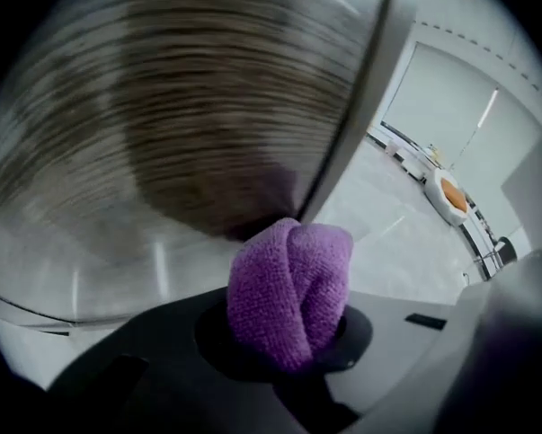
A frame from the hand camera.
From the viewpoint, pixel (368,172) is farther than pixel (321,218) by approximately 48.1 centimetres.
Checking pixel (342,218) against pixel (395,204), the one with less depth is pixel (342,218).
The extra depth of pixel (378,243) over pixel (364,269) is 9.5 centimetres.
Of the glossy grey floor seen at (380,241) and pixel (373,133), the one farther from the camera is pixel (373,133).
Measured in 3D, the distance from pixel (342,218) to the glossy grey floor seen at (380,241) is 24.0 centimetres.
